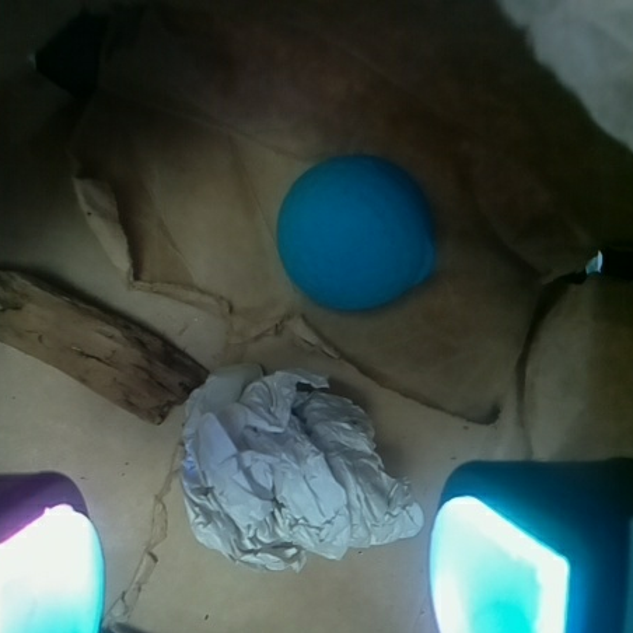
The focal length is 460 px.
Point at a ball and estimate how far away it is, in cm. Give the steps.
Location: (355, 244)
Endpoints: (277, 242), (430, 224)
Apparent size = sqrt((430 - 277)^2 + (242 - 224)^2) = 154 px
Actual size ≈ 3.9 cm
Distance = focal length * actual size / apparent size = 460 * 3.9 / 154 = 11.6 cm
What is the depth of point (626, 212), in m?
0.101
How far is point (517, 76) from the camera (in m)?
0.095
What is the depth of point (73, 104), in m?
0.126
